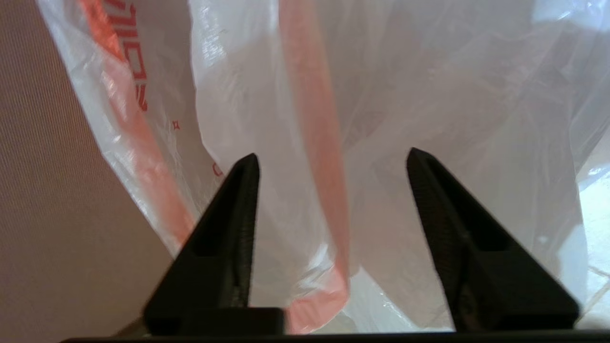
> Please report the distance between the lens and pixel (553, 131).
The camera is 20.4 centimetres from pixel (553, 131).
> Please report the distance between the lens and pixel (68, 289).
The camera is 21.8 centimetres from pixel (68, 289).
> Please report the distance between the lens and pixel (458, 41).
The camera is 17.0 centimetres from pixel (458, 41).
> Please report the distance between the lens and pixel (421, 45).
The camera is 17.5 centimetres from pixel (421, 45).
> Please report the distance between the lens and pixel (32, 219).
The camera is 18.0 centimetres from pixel (32, 219).
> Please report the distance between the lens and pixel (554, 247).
The camera is 23.8 centimetres from pixel (554, 247).
